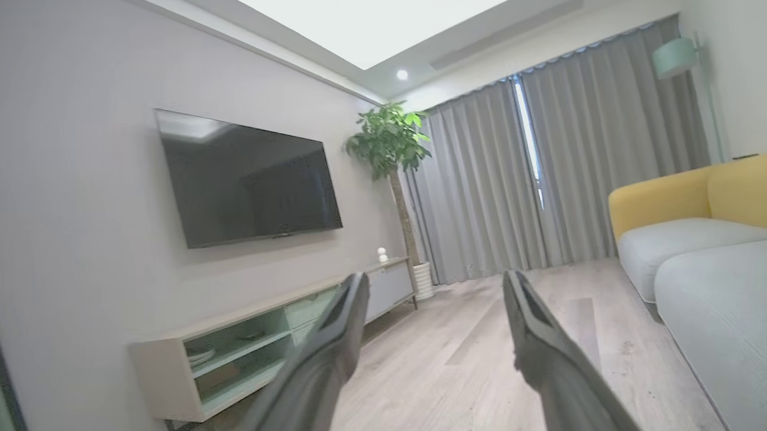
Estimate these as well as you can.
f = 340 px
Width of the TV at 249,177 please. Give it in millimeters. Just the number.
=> 722
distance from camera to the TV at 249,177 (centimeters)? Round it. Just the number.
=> 208
